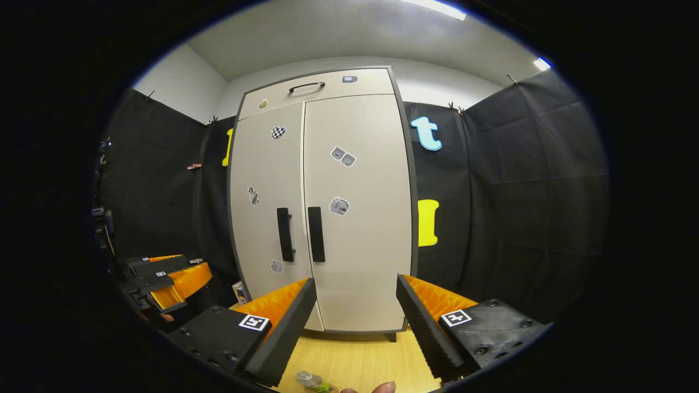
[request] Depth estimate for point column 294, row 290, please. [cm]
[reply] 11.9 centimetres
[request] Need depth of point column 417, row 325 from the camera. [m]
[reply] 0.076 metres
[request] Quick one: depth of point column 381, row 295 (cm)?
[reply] 38.8 centimetres
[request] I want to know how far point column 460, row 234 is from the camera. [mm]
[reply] 965 millimetres
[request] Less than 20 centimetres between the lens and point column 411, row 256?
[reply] no
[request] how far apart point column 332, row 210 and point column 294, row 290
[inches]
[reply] 11.0 inches
